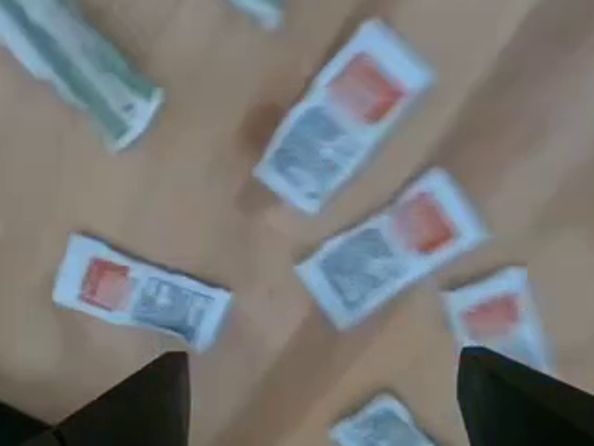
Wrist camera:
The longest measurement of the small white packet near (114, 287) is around 6.3 cm.
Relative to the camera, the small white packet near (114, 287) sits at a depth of 22.6 cm.
